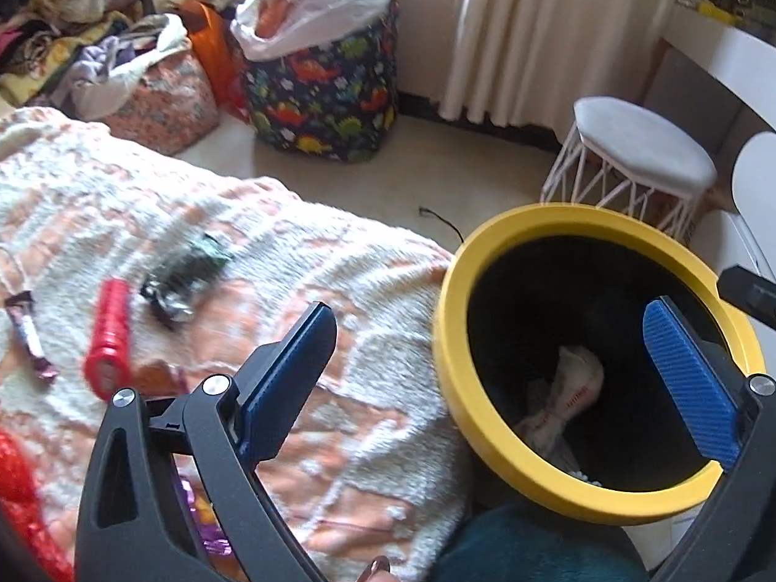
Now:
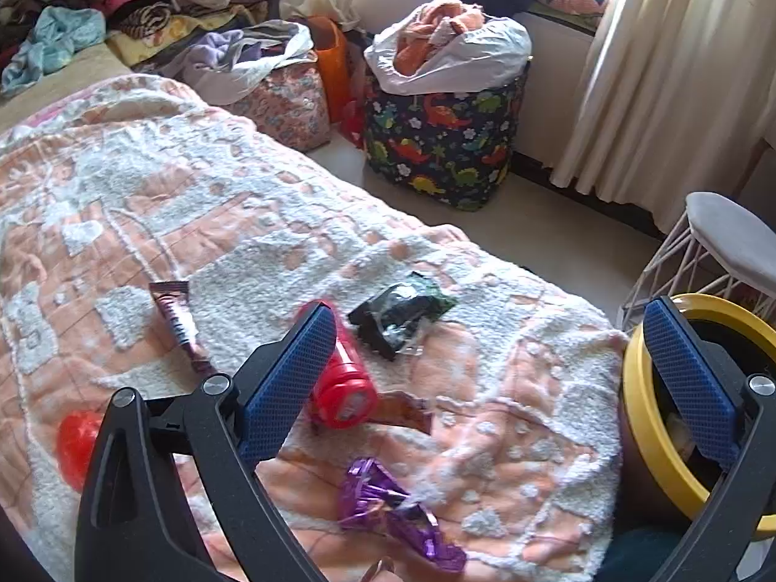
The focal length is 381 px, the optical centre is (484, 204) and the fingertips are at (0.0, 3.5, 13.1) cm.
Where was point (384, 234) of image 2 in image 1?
[185, 202]
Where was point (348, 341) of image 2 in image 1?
[117, 315]
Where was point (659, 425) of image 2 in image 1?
[467, 383]
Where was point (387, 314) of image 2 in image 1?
[166, 282]
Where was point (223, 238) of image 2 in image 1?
[55, 242]
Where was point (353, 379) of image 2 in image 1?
[104, 349]
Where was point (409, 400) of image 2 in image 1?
[168, 368]
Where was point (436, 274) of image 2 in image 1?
[227, 232]
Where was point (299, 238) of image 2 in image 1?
[109, 224]
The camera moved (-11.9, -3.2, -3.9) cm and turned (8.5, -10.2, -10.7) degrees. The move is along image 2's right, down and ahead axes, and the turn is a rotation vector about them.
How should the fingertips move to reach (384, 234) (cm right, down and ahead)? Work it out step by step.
Match in image 1: (185, 202)
Lens distortion: too large to triangulate
Depth ≈ 33.5 cm
Right of the camera ≈ -9.1 cm
Down from the camera ≈ 2.8 cm
From the fingertips = (right, down, depth) - fingertips = (-9.1, 2.8, 33.5) - (0.0, 3.5, 13.1) = (-9.1, -0.7, 20.4) cm
Between the fingers? no
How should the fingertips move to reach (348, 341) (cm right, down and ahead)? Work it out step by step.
Match in image 1: (117, 315)
Lens distortion: too large to triangulate
Depth ≈ 20.2 cm
Right of the camera ≈ -8.0 cm
Down from the camera ≈ 8.1 cm
From the fingertips = (right, down, depth) - fingertips = (-8.0, 8.1, 20.2) - (0.0, 3.5, 13.1) = (-8.0, 4.6, 7.1) cm
Between the fingers? no
